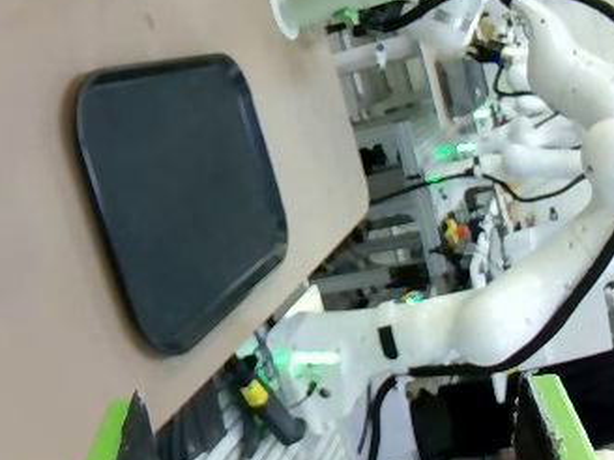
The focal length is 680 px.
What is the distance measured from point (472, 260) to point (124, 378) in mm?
2158

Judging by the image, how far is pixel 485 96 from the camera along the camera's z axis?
255.1cm

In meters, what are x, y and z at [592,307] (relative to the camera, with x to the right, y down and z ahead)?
(1.045, 0.300, 2.355)

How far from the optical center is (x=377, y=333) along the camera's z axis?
1.099 meters

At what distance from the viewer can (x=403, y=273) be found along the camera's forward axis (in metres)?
2.710

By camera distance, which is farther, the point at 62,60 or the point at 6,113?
the point at 62,60

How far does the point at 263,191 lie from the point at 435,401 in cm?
200.7

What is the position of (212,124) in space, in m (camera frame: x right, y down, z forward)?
(-0.105, -0.117, 0.749)

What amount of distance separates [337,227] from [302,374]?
254 millimetres

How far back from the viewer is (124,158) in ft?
1.944

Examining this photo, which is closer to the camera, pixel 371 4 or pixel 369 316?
pixel 371 4

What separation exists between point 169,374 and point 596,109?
2.475ft

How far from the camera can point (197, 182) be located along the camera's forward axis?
2.302ft

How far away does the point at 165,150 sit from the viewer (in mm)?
657

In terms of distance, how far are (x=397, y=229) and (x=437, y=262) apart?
36.3cm

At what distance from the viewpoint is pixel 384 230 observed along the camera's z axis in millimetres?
2929

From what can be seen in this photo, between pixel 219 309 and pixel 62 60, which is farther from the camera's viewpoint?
pixel 219 309

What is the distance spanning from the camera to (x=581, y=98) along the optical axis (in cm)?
98.8

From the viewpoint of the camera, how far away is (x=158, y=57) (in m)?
0.673

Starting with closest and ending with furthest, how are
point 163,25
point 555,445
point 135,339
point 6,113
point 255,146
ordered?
point 555,445, point 6,113, point 135,339, point 163,25, point 255,146

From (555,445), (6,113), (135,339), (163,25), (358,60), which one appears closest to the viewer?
(555,445)

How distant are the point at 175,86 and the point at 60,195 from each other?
225mm

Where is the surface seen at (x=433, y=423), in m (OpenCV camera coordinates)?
(0.500, 0.776, 2.622)
